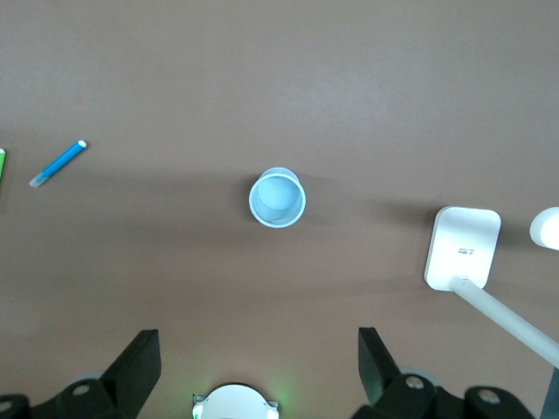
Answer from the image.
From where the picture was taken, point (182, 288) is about 68.2 cm away.
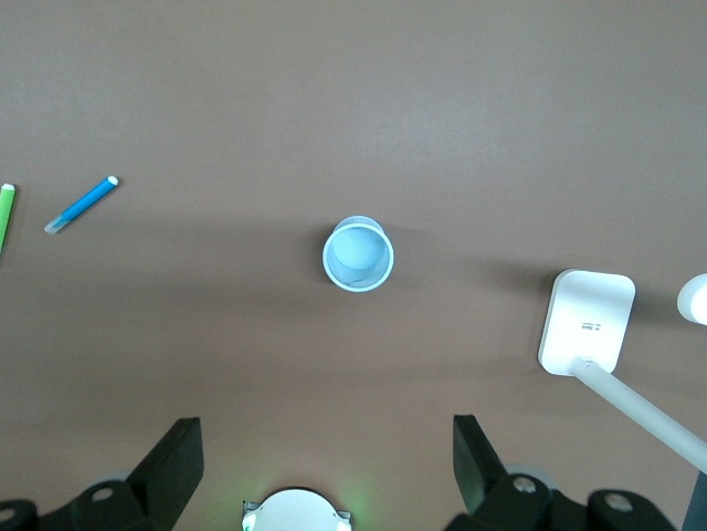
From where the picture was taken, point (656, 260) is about 64.4 cm away.
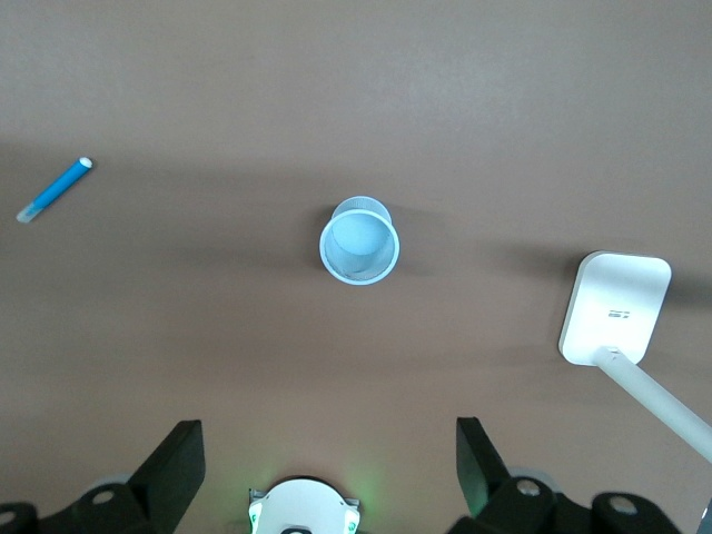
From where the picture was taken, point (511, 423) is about 67.6 cm away.
